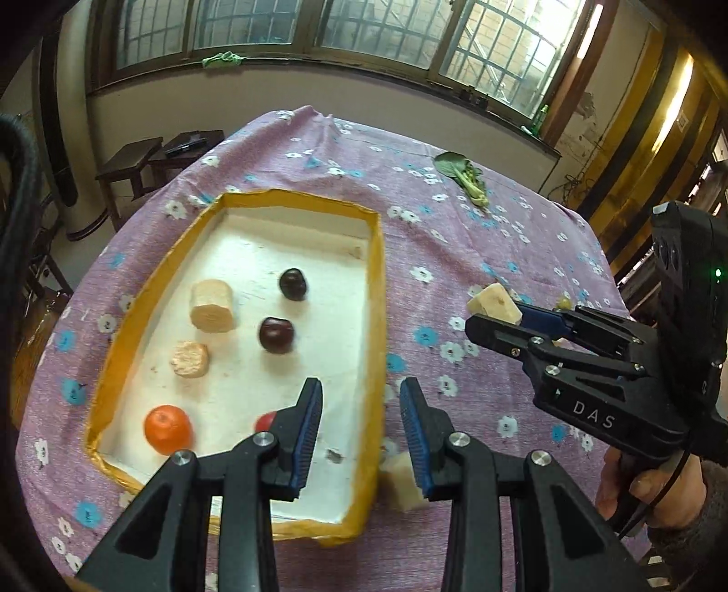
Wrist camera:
<question>depth check: the point at (564, 164) vs the point at (289, 441), which is farther</question>
<answer>the point at (564, 164)</answer>
<question>Which is the far one, the point at (442, 417) or the point at (478, 141)?</question>
<answer>the point at (478, 141)</answer>
<question>Which sits closer to the camera, the point at (310, 100) or the point at (543, 514), in this frame?</question>
<answer>the point at (543, 514)</answer>
<question>Tell me how far it is between the point at (442, 417) and the point at (564, 164).</question>
<answer>about 169.8 cm</answer>
<question>From where this photo was taken, how far away is the point at (518, 497)?</question>
<answer>about 5.9 cm</answer>
<question>How far would I have to move to get from the point at (289, 441) to the point at (478, 141) in a straight line?</question>
<answer>about 146.8 cm</answer>
